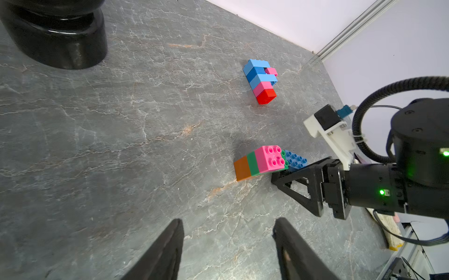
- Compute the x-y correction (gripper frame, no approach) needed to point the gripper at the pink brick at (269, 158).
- 2.3 inches right; 1.2 inches down
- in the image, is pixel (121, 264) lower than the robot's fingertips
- Yes
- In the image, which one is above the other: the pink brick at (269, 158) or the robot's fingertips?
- The pink brick at (269, 158)
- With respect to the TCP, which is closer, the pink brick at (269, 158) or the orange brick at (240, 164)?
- The pink brick
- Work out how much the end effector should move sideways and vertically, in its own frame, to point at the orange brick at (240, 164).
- 0.9 inches right; 2.5 inches down
